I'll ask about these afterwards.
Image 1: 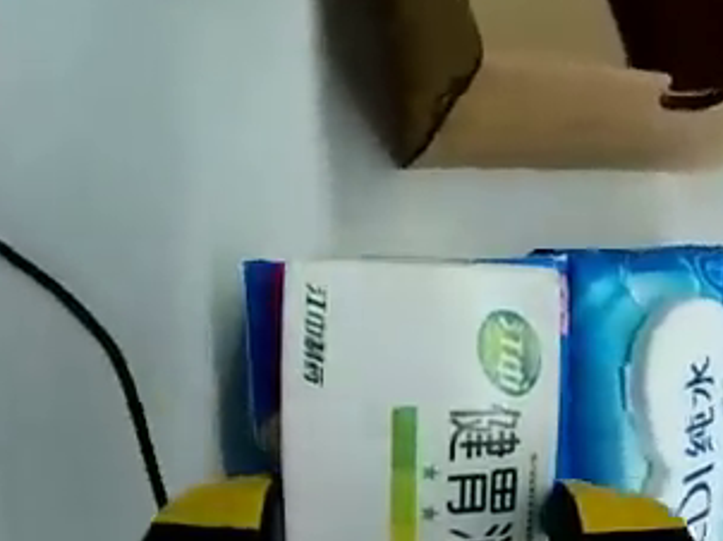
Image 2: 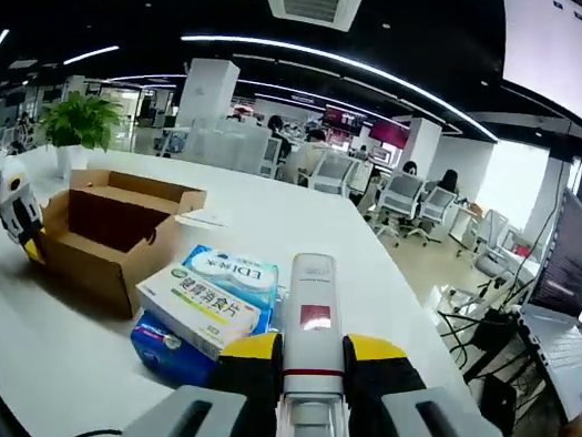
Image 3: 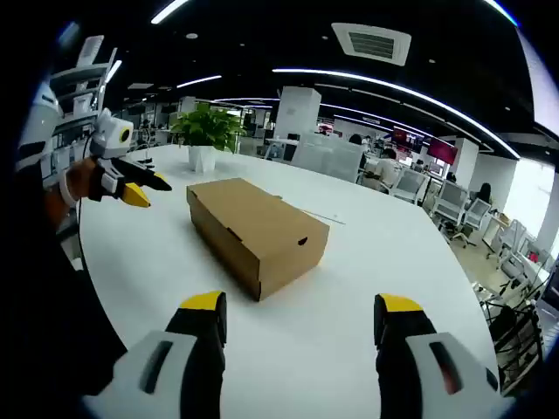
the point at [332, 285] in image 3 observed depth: 347 mm.
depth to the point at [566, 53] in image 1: 219 mm.
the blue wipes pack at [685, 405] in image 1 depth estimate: 136 mm.
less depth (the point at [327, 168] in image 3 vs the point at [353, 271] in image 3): The point at [353, 271] in image 3.
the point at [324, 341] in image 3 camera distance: 223 mm.
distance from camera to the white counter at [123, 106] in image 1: 188 mm.
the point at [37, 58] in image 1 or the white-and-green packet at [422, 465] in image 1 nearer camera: The white-and-green packet at [422, 465] in image 1.
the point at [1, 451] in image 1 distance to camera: 163 mm.
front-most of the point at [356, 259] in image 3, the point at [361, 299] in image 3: The point at [361, 299] in image 3.
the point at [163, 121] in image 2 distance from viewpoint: 4825 mm.
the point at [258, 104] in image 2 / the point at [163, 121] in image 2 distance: 2429 mm.
